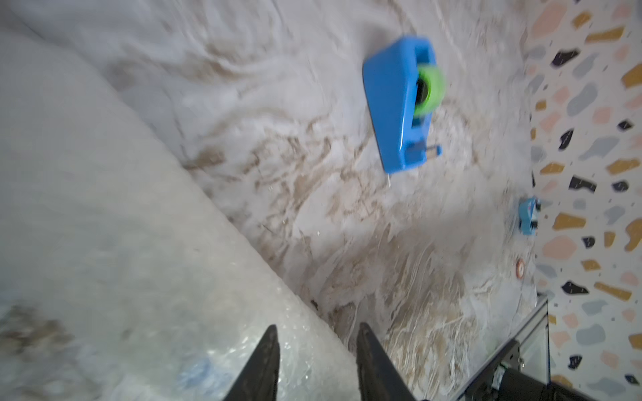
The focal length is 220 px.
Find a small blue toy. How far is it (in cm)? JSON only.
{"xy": [531, 206], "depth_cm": 46.6}
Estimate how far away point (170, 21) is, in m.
0.149
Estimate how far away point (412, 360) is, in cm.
28.4
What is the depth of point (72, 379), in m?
0.124
